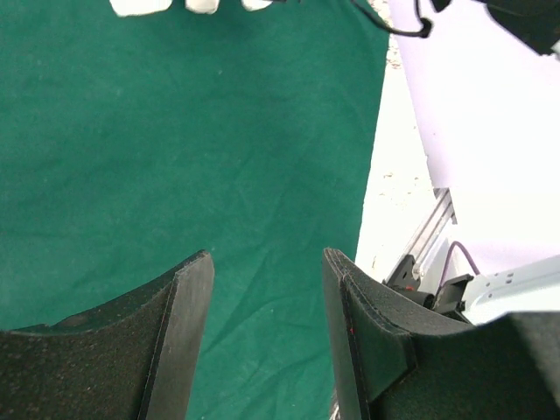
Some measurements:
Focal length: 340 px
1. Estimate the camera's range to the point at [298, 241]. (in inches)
The camera is 15.7 in from the point at [298, 241].
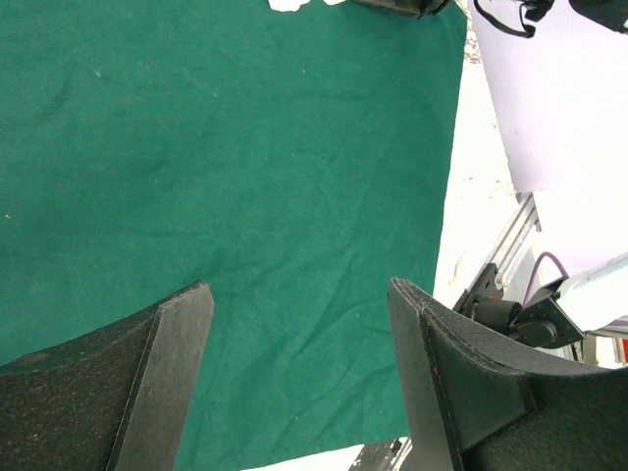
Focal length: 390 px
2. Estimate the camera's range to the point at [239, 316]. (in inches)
The camera is 12.3 in from the point at [239, 316].
